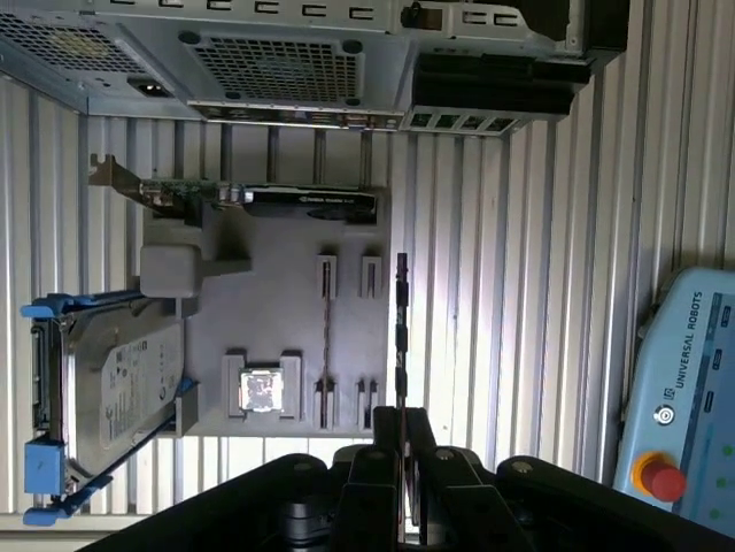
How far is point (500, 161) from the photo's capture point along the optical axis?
0.385m

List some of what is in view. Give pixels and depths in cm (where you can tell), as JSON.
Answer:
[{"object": "red button", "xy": [663, 478], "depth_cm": 35.2}, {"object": "ram", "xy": [401, 334]}, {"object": "tray", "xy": [277, 312], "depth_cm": 38.1}]

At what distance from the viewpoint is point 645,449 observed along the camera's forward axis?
0.370 m

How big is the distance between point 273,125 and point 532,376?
12.24 inches

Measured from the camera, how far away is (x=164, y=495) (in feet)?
1.307

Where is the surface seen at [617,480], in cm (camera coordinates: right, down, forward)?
(21.3, 17.0, 38.4)

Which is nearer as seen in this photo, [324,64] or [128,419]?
[324,64]

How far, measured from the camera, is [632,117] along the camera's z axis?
388mm

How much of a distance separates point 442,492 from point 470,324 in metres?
0.305

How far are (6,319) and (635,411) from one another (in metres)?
0.534

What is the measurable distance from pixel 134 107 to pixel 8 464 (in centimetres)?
32.5

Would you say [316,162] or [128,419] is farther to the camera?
[316,162]

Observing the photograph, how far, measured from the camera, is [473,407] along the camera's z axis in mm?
400

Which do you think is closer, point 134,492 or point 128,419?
point 128,419

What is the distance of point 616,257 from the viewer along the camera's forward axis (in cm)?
39.6

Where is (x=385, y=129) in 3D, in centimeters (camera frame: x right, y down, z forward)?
(1.4, -12.2, 36.7)

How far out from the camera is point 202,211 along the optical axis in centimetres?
37.3

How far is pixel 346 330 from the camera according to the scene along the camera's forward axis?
15.14 inches
